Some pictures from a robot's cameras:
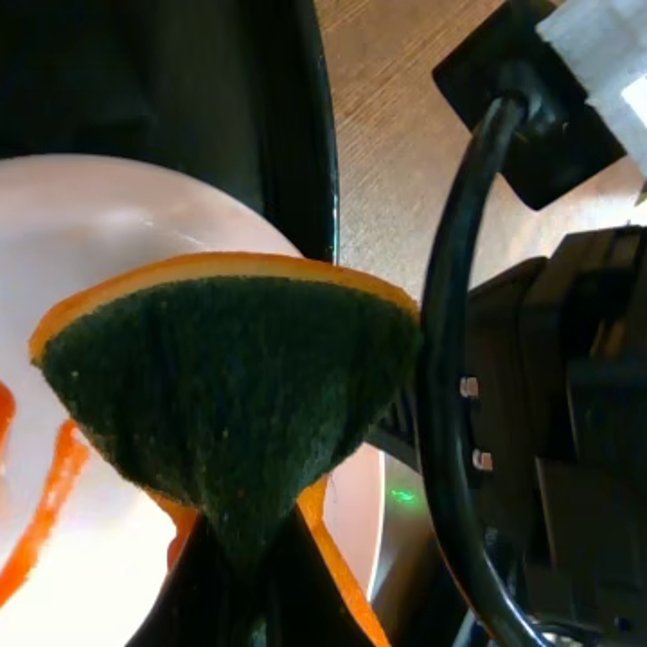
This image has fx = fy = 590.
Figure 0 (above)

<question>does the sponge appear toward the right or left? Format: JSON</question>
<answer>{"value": "left"}</answer>
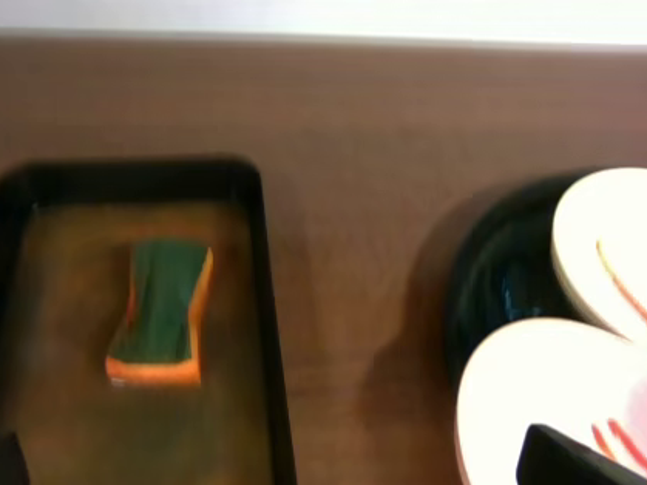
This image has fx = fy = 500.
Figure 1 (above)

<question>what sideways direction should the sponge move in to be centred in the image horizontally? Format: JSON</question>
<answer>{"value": "right"}</answer>
